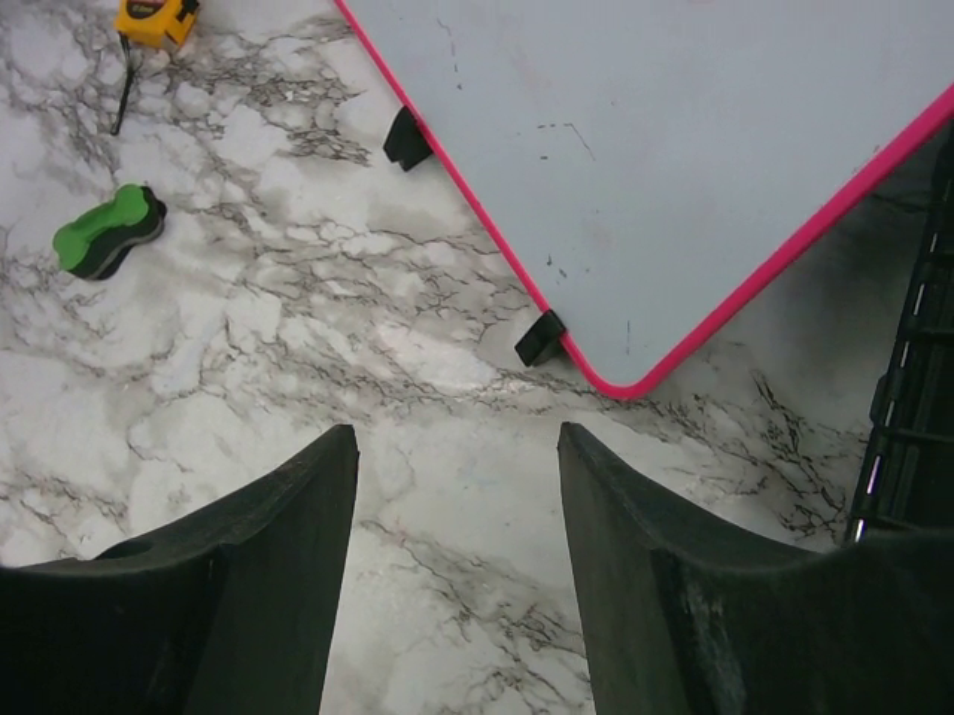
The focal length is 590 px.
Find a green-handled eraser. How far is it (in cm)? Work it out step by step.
Position in the image: (91, 246)
Endpoints: (63, 267), (159, 201)
Size in the image = sqrt((159 - 63)^2 + (267 - 201)^2) = 116 px
Physical size: about 7.6 cm
Distance = focal length * physical size / size in the image = 590 * 7.6 / 116 = 38.7 cm
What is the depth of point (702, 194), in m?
0.21
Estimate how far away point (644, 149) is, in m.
0.23
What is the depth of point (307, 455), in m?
0.12
